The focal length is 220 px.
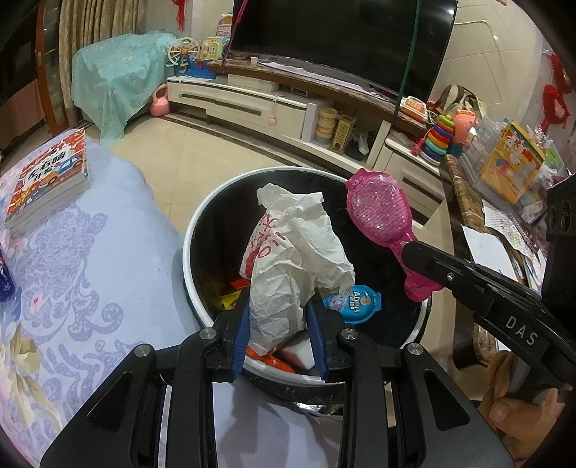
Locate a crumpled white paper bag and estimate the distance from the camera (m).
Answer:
[291, 266], 0.097 m

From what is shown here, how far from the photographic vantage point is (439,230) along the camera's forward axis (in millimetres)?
558

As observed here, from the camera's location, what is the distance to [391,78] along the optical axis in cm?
74.1

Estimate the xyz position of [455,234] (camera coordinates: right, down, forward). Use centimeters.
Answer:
(37.0, -0.6, 35.1)

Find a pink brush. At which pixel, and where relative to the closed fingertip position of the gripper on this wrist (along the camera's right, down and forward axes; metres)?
(377, 216), offset (0.069, -0.049, 0.011)

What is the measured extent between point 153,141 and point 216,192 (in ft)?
4.472

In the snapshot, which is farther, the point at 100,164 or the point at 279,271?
the point at 100,164

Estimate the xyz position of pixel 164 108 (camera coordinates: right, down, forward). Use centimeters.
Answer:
(-86.4, -98.5, 132.7)

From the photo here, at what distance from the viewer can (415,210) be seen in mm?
909

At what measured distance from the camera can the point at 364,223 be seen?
149mm

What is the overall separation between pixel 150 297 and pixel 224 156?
1102 millimetres

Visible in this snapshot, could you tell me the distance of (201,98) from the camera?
117.2cm

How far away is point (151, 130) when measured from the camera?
125.4 centimetres

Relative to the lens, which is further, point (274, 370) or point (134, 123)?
point (134, 123)

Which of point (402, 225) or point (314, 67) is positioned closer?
point (402, 225)

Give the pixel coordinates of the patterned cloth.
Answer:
(72, 270)

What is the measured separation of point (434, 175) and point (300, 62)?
0.882 meters

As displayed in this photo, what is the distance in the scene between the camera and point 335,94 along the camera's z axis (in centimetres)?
83.0

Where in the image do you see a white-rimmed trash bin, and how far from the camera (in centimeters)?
(191,230), 15.0 centimeters

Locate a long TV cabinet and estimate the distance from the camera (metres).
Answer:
[252, 104], 1.043 metres

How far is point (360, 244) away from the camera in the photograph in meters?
0.233

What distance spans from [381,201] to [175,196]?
3.080 feet

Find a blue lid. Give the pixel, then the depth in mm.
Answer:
(354, 302), 212 mm
